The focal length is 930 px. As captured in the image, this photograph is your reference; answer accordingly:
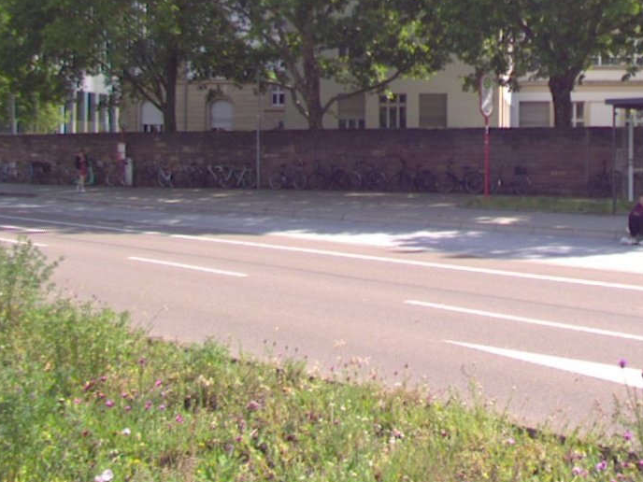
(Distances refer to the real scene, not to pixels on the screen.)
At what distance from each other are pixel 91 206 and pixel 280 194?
627 centimetres

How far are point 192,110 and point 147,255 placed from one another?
4741 cm

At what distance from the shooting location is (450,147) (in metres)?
31.5

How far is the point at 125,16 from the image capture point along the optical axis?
3524cm

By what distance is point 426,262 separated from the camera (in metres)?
14.5

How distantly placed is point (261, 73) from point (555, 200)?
15.6 meters

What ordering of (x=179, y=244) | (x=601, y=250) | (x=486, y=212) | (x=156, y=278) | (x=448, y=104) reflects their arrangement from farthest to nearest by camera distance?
(x=448, y=104), (x=486, y=212), (x=179, y=244), (x=601, y=250), (x=156, y=278)

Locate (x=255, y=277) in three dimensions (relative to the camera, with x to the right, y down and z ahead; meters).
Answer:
(-0.77, 0.42, 11.90)

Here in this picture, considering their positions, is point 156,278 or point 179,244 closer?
point 156,278

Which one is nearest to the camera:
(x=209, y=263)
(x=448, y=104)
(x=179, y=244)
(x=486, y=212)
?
(x=209, y=263)

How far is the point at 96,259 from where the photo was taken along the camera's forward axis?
14490 mm

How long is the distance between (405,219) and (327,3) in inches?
370

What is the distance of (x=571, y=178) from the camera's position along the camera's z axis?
96.0 feet

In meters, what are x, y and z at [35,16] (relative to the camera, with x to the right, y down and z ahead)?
(-10.45, -8.15, 35.93)

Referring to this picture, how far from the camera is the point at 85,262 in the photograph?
13.7 metres

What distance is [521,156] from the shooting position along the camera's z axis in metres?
30.1

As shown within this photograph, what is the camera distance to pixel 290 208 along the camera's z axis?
26100 mm

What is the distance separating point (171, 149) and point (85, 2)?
8551mm

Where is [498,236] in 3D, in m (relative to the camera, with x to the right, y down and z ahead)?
(3.52, -0.05, 18.32)

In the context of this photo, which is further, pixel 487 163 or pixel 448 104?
pixel 448 104

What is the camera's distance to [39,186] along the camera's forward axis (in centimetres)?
4502

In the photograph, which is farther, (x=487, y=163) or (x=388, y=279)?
(x=487, y=163)

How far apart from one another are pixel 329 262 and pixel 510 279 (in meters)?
3.00
